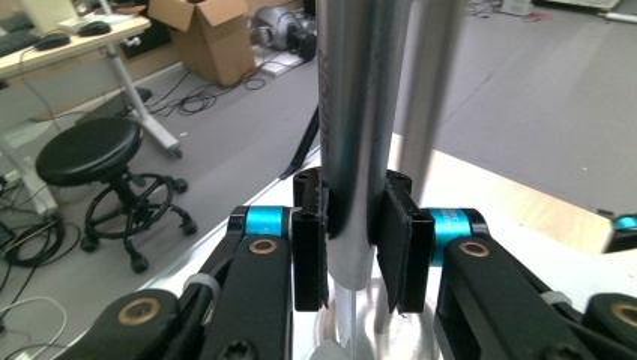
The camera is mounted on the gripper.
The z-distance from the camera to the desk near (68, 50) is 110 cm.
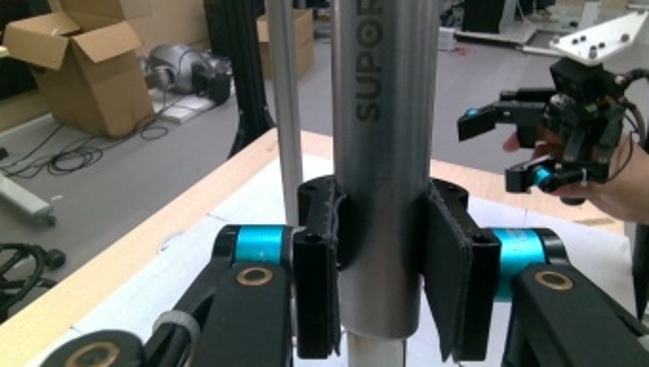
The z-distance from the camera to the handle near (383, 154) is 8 cm.
